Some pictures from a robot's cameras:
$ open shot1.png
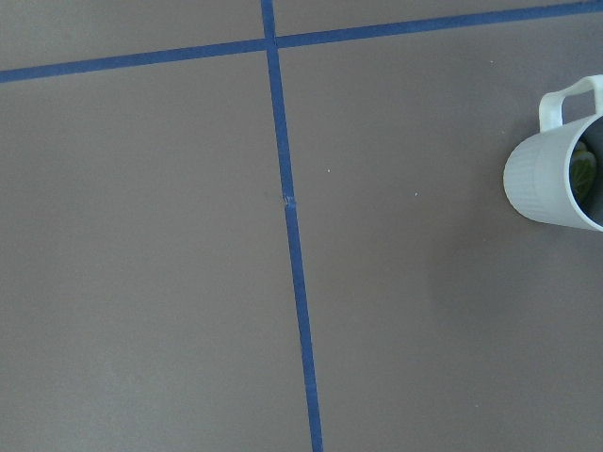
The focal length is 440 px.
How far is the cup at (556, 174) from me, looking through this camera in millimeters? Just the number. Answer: 292
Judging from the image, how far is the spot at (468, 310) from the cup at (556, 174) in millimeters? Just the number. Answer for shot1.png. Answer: 144
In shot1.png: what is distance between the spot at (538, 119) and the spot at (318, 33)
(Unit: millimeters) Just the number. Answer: 201
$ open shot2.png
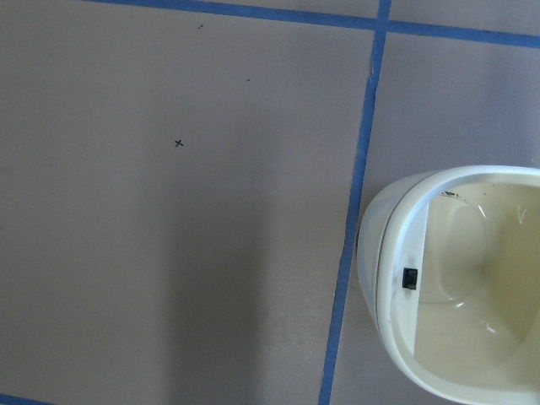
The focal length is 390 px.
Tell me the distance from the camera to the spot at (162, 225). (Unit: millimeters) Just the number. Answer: 366
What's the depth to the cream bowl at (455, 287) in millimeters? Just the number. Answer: 343
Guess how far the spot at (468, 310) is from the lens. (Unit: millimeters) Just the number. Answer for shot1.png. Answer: 385
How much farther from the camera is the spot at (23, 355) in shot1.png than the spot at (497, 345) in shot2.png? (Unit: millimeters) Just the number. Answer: 98
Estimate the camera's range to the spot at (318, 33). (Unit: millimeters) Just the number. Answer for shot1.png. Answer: 371
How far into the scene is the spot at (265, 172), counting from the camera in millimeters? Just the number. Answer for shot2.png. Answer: 355
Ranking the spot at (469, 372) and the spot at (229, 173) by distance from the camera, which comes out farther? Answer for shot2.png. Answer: spot at (229, 173)
